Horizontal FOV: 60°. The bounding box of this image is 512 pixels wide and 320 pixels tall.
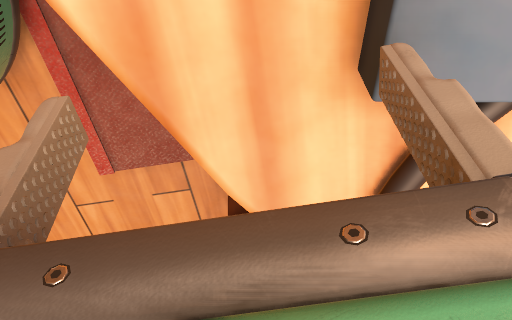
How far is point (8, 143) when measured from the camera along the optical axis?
3.641 feet

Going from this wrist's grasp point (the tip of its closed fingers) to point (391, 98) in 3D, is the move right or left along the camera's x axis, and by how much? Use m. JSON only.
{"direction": "right", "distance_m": 0.055}

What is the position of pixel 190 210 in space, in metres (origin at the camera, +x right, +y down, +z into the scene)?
(-0.190, 0.146, 1.285)

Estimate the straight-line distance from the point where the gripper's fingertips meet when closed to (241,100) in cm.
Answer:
5.1

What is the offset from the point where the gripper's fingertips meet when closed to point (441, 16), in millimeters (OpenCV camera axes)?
(79, -29, 0)

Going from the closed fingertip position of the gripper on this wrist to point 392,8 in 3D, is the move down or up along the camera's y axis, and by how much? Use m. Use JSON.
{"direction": "up", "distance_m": 0.031}

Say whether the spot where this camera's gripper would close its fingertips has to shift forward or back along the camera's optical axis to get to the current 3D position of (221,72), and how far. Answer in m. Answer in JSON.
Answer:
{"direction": "forward", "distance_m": 0.041}

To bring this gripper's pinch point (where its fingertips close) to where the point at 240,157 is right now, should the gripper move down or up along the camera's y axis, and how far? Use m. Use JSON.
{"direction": "down", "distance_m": 0.023}

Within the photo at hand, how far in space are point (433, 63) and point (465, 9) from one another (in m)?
0.022

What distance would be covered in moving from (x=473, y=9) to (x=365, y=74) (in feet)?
0.158

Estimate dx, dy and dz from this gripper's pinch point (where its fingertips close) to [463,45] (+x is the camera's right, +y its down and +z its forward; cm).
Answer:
(9.0, -2.0, 0.8)

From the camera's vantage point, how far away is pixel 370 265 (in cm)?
6.8

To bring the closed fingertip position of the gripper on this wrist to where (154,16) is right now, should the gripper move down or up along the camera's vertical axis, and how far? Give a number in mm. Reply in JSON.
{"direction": "up", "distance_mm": 36}

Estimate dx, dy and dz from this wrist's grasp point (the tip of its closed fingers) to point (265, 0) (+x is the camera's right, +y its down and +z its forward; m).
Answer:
(0.015, -0.042, 0.021)

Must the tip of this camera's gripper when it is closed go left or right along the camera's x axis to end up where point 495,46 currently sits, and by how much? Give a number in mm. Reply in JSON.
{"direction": "right", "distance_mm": 103}

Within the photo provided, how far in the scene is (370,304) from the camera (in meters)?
0.062

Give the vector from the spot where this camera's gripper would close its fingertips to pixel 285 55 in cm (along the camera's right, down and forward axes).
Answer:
(2.4, -2.3, 3.7)

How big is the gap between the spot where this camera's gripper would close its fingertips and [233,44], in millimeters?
42

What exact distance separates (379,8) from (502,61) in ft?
0.174

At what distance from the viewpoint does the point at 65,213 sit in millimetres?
1268
